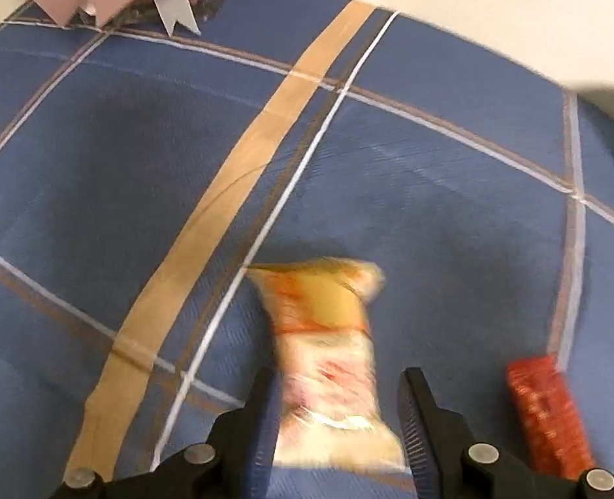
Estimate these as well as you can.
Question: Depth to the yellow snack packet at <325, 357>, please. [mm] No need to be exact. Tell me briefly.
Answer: 163 mm or so.

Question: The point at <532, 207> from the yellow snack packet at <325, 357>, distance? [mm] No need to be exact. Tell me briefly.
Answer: Around 194 mm, point to point.

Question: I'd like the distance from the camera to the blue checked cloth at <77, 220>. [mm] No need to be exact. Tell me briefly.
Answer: About 224 mm.

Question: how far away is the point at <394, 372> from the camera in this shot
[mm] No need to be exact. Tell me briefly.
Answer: 200 mm.

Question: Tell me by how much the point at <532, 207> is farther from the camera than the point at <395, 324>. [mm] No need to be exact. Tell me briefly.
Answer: Estimated 43 mm.

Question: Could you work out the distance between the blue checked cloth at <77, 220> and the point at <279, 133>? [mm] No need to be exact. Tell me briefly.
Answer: roughly 144 mm

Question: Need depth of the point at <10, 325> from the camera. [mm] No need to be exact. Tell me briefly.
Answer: 190 mm from the camera.

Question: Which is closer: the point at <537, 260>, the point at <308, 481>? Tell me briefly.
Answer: Going with the point at <308, 481>.

